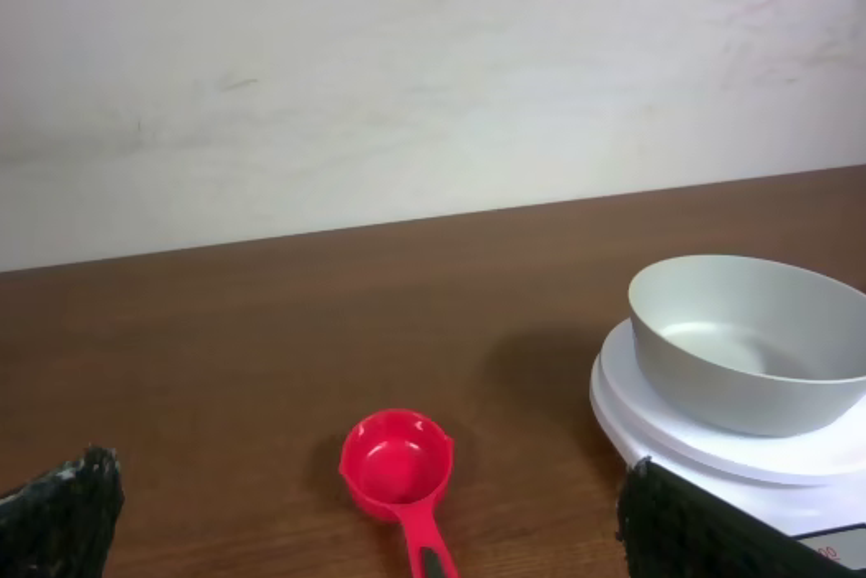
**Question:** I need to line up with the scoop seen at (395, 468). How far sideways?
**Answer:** Right: 0.4 inches

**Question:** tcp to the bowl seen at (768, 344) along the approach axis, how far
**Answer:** Around 7.7 inches

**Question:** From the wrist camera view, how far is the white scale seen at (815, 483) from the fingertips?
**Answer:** Around 10.3 inches

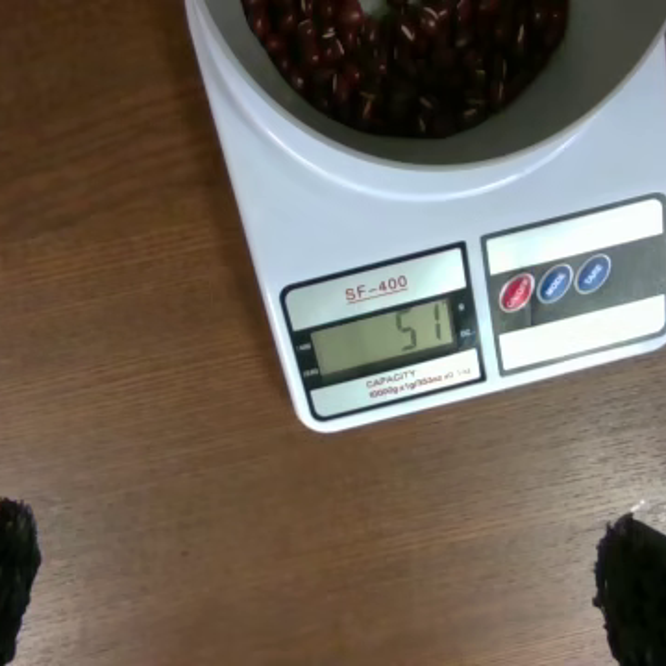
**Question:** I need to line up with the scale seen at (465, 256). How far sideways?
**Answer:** Right: 1.9 inches

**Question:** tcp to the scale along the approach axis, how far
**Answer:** Around 5.3 inches

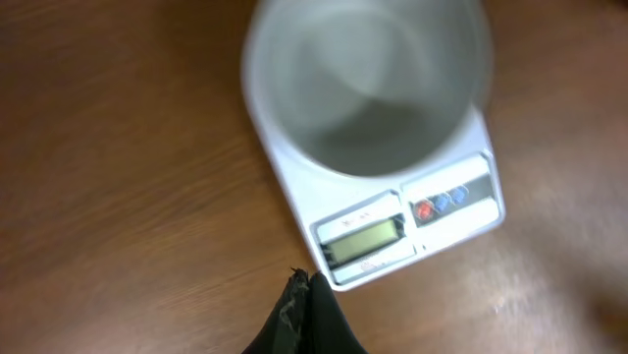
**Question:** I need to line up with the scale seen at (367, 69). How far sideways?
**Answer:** Right: 1.4 inches

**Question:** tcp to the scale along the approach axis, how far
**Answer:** Around 5.7 inches

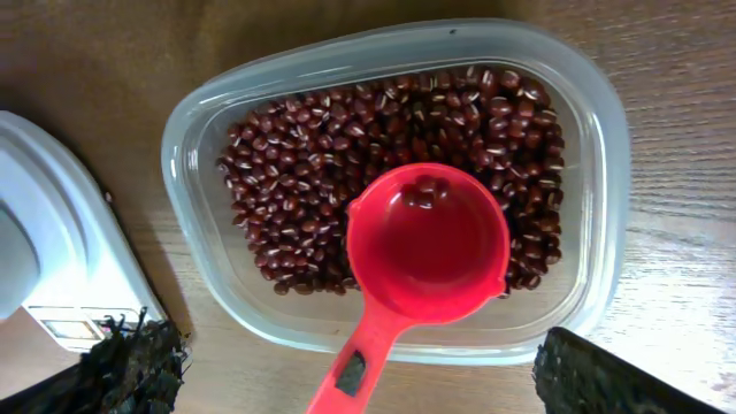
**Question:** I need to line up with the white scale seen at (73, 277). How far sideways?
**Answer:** Left: 8.6 inches

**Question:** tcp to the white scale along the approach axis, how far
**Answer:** Around 6.1 inches

